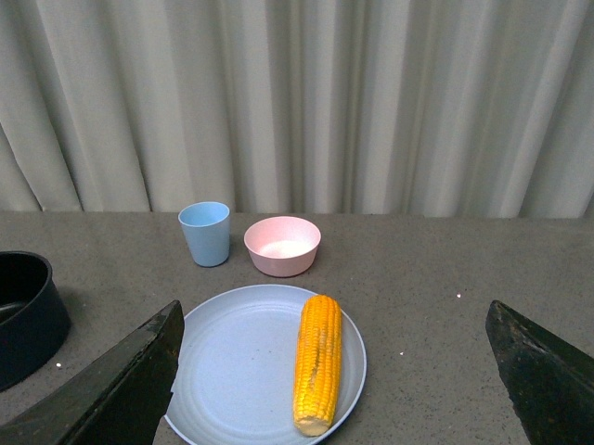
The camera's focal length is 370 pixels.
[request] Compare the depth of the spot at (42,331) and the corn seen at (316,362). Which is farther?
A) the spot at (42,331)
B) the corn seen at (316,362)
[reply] A)
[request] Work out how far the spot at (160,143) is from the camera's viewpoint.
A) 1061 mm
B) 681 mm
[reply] B)
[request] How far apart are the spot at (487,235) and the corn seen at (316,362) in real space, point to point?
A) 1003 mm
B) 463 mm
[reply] B)
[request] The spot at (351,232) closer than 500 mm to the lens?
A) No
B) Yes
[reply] A)
